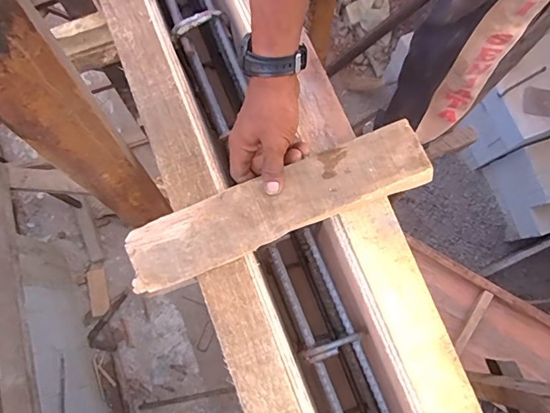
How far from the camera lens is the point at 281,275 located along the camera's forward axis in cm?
53.4

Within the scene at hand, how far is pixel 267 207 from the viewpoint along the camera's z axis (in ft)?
1.565

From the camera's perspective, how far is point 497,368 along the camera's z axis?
3.618 feet

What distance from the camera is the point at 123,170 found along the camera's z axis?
512 mm

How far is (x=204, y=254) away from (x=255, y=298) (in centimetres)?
7.4

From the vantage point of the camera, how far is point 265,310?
47.1 centimetres

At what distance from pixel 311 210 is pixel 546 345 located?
161.6 centimetres

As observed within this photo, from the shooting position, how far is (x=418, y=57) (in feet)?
2.165

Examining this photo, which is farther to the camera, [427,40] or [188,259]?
[427,40]

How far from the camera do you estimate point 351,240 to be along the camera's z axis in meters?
0.489

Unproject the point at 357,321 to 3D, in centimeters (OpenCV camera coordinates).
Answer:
(10.3, 14.3, 53.5)

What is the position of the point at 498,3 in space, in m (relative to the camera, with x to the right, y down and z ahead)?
(0.270, -0.244, 0.518)

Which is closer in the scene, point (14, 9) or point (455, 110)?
point (14, 9)

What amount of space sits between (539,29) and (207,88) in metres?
0.474

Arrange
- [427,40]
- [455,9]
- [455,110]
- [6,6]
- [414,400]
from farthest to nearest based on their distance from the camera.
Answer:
[455,110] > [427,40] > [455,9] > [414,400] > [6,6]

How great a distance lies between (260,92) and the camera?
16.47 inches

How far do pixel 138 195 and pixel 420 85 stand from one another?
473mm

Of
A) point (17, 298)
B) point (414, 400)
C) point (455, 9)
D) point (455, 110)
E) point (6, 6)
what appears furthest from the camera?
point (17, 298)

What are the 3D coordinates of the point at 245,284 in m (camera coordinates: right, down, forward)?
(-0.033, 0.086, 0.477)

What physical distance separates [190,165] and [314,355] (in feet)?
0.871

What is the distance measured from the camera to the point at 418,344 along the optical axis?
0.462 meters

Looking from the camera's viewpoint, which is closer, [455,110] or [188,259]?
[188,259]

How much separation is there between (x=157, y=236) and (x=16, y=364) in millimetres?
1568
